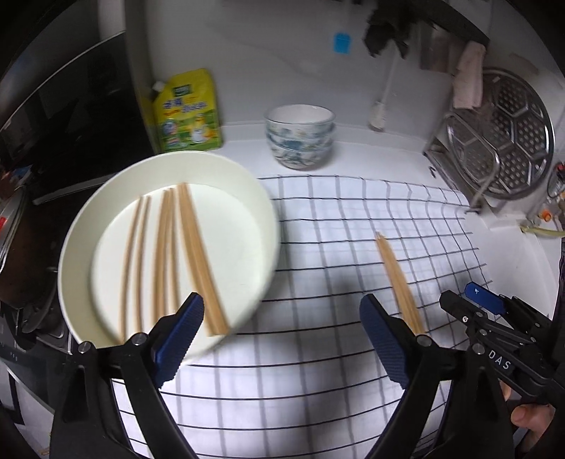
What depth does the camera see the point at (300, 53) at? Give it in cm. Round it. 30 cm, roughly.
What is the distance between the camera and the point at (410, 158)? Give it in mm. Close to 466 mm.
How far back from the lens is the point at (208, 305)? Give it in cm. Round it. About 22 cm.
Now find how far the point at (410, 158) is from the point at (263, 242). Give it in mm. Just about 463 mm.
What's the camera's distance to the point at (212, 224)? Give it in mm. The point at (212, 224) sits about 280 mm away.
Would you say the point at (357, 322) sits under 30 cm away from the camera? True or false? true
